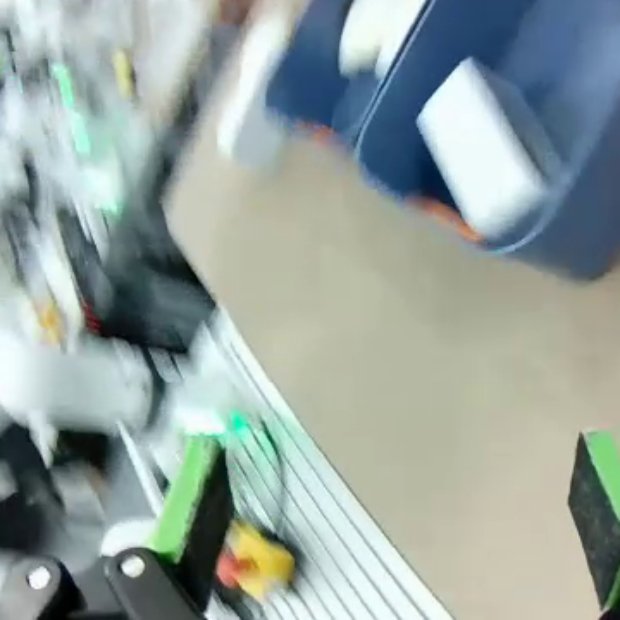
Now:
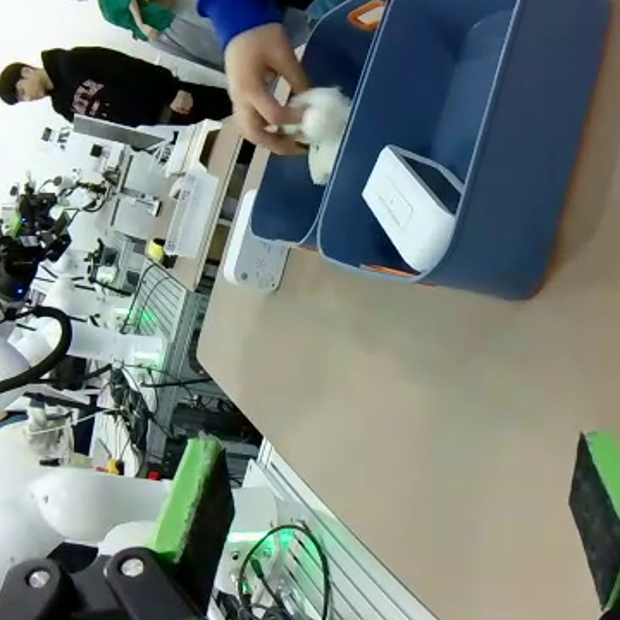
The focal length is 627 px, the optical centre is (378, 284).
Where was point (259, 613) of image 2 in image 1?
hidden
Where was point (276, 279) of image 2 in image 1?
[272, 156]
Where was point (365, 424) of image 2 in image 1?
[367, 356]
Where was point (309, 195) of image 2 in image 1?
[333, 83]
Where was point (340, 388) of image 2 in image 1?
[339, 306]
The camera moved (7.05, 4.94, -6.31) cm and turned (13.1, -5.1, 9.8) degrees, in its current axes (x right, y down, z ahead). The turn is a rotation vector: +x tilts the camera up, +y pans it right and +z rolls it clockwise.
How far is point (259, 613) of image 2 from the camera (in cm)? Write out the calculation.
Match in image 1: hidden, so can't triangulate
Depth: about 92.1 cm
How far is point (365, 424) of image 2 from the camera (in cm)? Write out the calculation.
Match in image 1: (367, 356)
Lens distortion: small
With the camera's turn undone = (367, 356) rotated by (-13.1, 5.1, -9.8) degrees = (450, 504)
Disparity in x = 450 - 365 = 85 px
Pixels from centre = 450 - 378 = 72 px
Depth = (focal length * move right - pixels from centre * move ahead) / disparity = (627 * 7.05 - 72 * (-6.31)) / 85 = (4420.35 - (-454.32)) / 85 = 4874.67 / 85 = 57.3 cm
